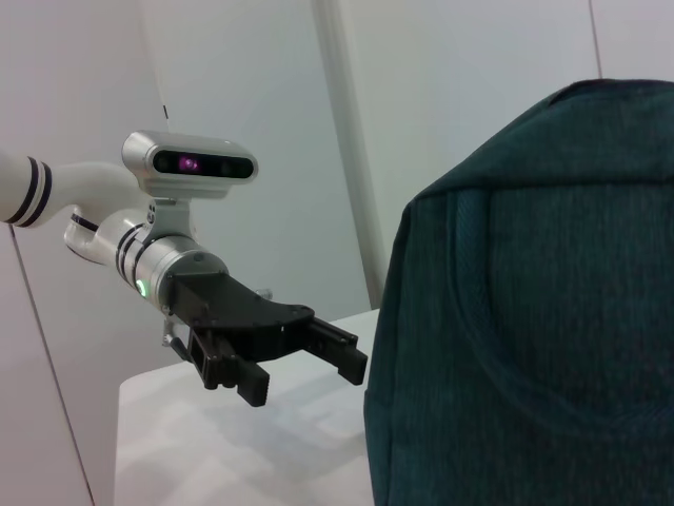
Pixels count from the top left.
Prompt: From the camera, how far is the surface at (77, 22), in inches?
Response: 52.2 inches

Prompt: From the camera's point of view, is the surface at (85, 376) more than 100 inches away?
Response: No

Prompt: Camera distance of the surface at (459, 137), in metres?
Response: 0.958 metres

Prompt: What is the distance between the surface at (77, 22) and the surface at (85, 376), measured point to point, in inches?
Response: 28.7 inches

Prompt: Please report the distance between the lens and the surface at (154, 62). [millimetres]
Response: 1340 millimetres

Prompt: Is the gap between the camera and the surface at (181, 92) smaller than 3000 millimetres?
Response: Yes

